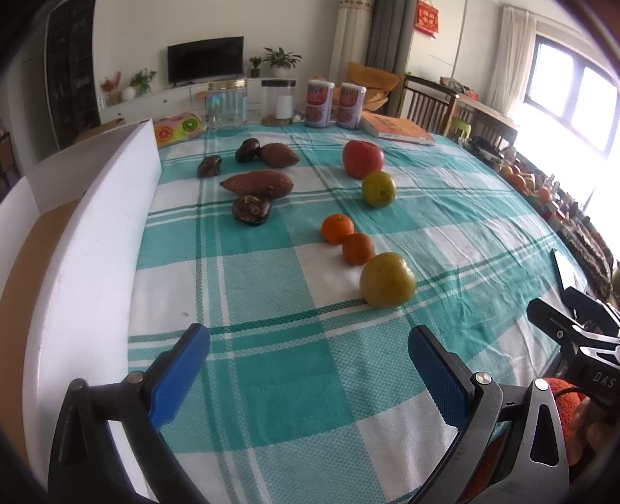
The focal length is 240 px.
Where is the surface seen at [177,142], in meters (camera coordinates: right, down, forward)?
(-0.285, -0.238, 0.425)

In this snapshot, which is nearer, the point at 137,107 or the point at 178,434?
the point at 178,434

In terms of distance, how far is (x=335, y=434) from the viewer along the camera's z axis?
13.2 centimetres

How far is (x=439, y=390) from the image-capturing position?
0.073m

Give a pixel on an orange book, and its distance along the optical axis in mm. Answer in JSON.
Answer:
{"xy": [398, 128], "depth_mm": 570}

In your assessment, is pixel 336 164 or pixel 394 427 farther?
pixel 336 164

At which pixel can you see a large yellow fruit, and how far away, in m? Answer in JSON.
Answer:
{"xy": [386, 280], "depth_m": 0.184}

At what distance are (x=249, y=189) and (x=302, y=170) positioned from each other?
0.120 meters

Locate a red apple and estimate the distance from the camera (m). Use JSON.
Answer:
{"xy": [363, 158], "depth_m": 0.343}

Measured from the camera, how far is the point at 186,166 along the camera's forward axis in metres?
0.358

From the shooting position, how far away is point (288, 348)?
0.577 feet

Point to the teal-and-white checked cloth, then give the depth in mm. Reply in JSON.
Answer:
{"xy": [294, 389], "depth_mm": 153}

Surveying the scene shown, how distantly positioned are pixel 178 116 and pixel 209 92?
10.2 centimetres

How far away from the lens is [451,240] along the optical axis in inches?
11.64

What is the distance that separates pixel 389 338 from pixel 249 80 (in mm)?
2832

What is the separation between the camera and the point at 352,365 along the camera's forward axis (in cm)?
16.9

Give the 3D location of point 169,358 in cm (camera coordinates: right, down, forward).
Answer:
(-5.4, 4.1, 7.6)

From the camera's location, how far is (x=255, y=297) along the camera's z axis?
0.205 meters

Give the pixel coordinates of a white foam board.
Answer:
[87,248]

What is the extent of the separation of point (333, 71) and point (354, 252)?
2925 mm

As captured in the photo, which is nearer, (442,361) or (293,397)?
(442,361)

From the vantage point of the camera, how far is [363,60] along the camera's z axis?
2.083 m
